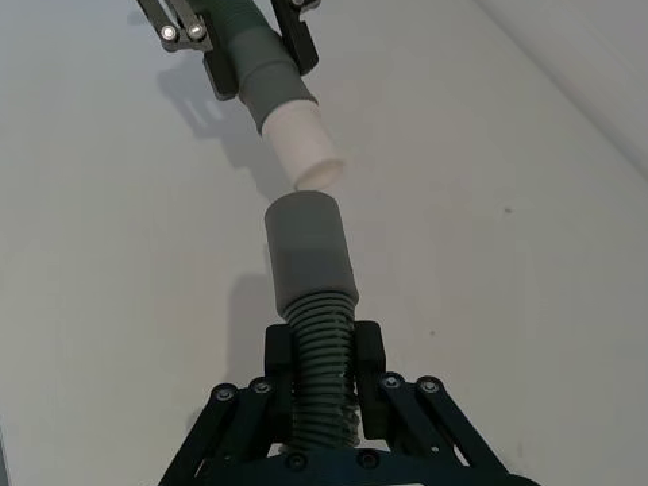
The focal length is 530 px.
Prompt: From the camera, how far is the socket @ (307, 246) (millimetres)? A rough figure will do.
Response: Around 166 mm

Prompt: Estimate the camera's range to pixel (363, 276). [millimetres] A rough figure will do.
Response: Around 288 mm

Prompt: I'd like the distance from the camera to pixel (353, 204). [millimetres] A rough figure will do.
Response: Around 318 mm

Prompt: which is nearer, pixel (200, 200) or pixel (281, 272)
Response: Pixel (281, 272)

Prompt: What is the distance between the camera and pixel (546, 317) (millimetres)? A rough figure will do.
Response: Around 304 mm

